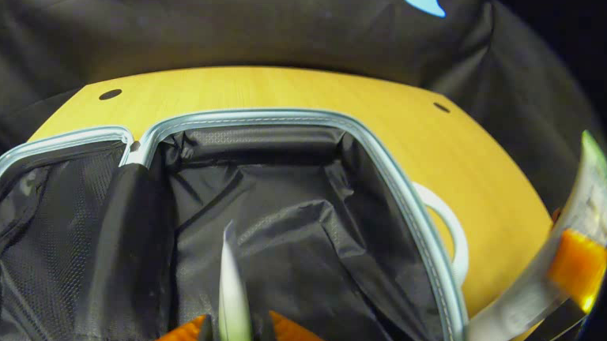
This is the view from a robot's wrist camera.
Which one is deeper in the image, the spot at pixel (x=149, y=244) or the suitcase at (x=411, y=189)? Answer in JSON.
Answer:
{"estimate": "suitcase at (x=411, y=189)"}
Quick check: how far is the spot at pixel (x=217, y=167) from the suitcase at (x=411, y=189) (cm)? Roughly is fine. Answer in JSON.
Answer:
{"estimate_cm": 20}
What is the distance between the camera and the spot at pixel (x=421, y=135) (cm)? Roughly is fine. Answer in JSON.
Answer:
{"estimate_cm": 44}
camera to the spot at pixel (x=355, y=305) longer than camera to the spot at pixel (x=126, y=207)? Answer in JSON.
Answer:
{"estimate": true}
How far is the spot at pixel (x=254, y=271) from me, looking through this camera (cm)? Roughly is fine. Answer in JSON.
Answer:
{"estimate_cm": 19}
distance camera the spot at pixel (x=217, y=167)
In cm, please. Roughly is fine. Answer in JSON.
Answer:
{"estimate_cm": 26}
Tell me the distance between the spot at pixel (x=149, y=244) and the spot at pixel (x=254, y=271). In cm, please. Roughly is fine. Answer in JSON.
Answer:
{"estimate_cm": 9}
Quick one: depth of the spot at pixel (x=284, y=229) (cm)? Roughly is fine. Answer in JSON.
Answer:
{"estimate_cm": 23}
